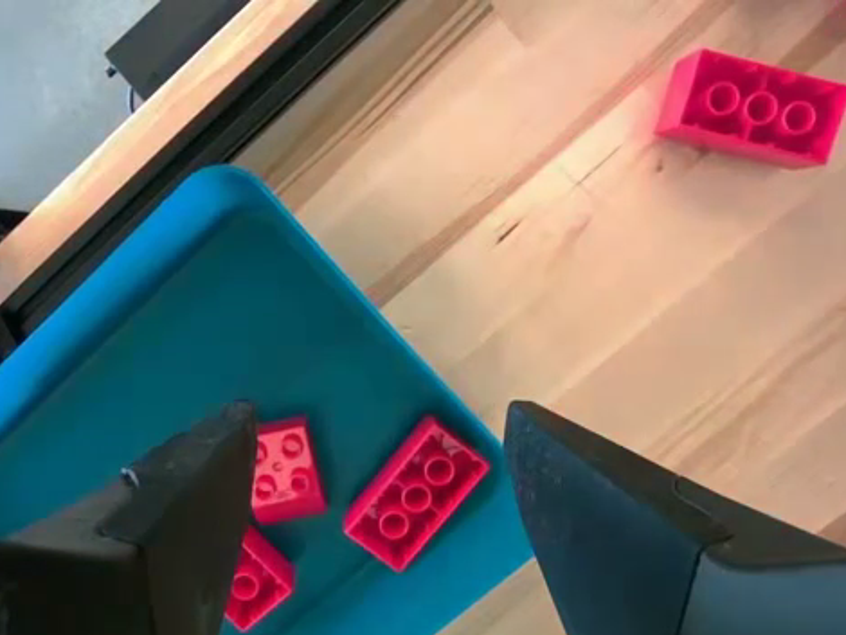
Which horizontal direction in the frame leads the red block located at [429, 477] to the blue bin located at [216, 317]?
left
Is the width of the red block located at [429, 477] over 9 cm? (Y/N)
N
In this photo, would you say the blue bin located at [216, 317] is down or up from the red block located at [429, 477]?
up
